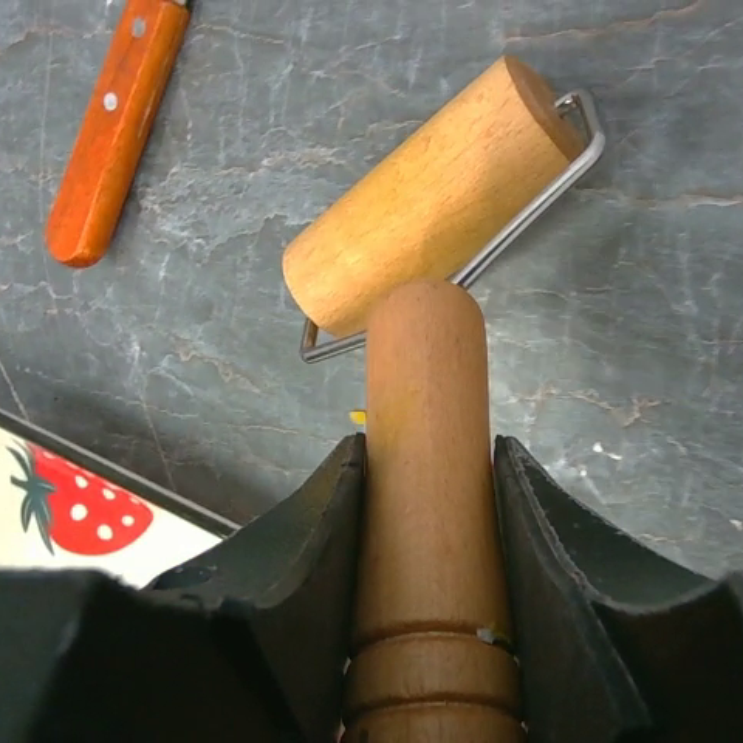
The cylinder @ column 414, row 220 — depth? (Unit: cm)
18.1
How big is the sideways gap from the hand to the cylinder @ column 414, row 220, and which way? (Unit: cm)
left by 0.6
